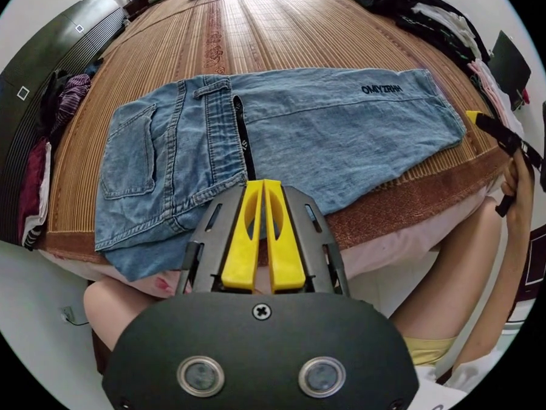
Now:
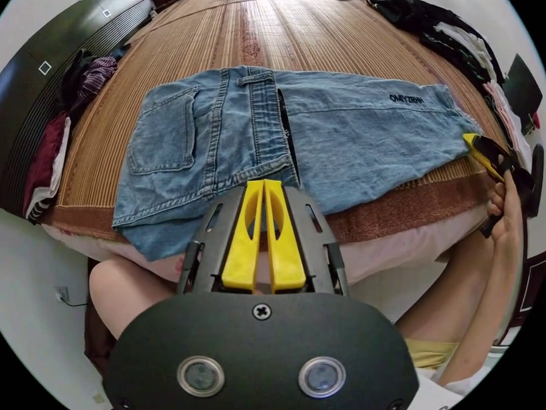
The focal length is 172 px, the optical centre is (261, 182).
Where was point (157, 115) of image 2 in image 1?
[122, 138]
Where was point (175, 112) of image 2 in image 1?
[136, 133]
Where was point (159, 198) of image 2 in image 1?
[129, 222]
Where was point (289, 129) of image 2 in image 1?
[247, 139]
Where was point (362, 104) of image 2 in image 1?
[330, 101]
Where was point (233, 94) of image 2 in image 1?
[189, 109]
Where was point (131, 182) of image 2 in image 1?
[106, 207]
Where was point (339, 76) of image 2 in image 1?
[305, 72]
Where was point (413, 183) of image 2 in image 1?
[391, 183]
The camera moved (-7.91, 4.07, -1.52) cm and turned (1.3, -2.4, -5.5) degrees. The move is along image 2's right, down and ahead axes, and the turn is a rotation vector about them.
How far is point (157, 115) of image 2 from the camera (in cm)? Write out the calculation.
Match in image 1: (122, 138)
Lens distortion: too large to triangulate
Depth ~ 47.6 cm
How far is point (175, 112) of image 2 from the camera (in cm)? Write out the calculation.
Match in image 1: (136, 133)
Lens distortion: too large to triangulate
Depth ~ 45.1 cm
